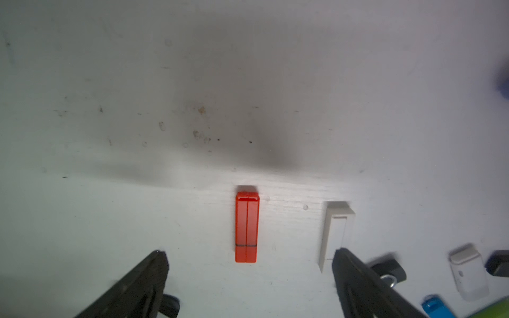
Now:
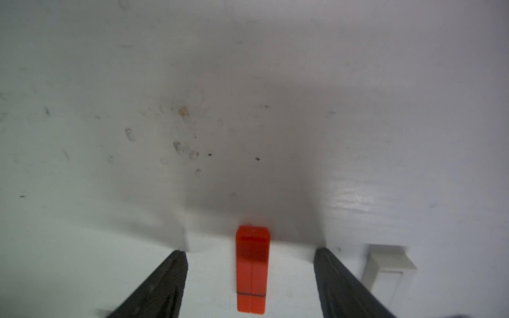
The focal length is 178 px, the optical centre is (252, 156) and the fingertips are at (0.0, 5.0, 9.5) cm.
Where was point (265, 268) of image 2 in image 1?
[256, 223]
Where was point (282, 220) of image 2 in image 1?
[268, 186]
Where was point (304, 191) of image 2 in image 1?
[282, 164]
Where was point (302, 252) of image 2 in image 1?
[282, 210]
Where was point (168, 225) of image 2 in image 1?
[185, 195]
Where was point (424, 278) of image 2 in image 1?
[361, 221]
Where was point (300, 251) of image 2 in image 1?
[281, 209]
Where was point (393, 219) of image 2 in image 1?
[339, 182]
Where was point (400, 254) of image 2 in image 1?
[345, 206]
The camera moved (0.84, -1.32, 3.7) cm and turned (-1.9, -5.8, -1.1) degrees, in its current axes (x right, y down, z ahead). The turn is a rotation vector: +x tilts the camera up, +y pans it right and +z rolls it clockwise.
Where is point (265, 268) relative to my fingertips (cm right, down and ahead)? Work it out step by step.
Match in image 1: (256, 223)
Lens distortion: small
Corrected for the turn = (256, 223) rotated by (1.9, 5.8, 1.1) degrees = (273, 217)
Shift in y = 217 - 268 = -51 px
Pixels from centre = 217 - 156 = 61 px
Depth = (focal length * move down - pixels from centre * move ahead) / shift = (178 * (-1.32) - 61 * 3.7) / (-51) = (-234.96 - 225.7) / (-51) = -460.66 / (-51) = 9.0 cm
Right of the camera ~ 0.6 cm
Down from the camera ~ 5.3 cm
Offset = (right, down, depth) - fingertips = (0.6, 5.3, 9.0) - (0.0, 5.0, 9.5) = (0.6, 0.3, -0.5) cm
Is that point where the fingertips would close? yes
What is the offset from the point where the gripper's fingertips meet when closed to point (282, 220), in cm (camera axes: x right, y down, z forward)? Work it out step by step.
Match in image 1: (268, 186)
Lens distortion: small
Corrected for the turn = (268, 186) rotated by (1.9, 5.8, 1.1) degrees = (286, 181)
Shift in y = 181 - 220 = -39 px
Pixels from centre = 181 - 156 = 25 px
Depth = (focal length * move down - pixels from centre * move ahead) / shift = (178 * (-1.32) - 25 * 3.7) / (-39) = (-234.96 - 92.5) / (-39) = -327.46 / (-39) = 8.4 cm
Right of the camera ~ 1.4 cm
Down from the camera ~ 2.8 cm
Offset = (right, down, depth) - fingertips = (1.4, 2.8, 8.4) - (0.0, 5.0, 9.5) = (1.4, -2.2, -1.1) cm
Is that point where the fingertips would close? no
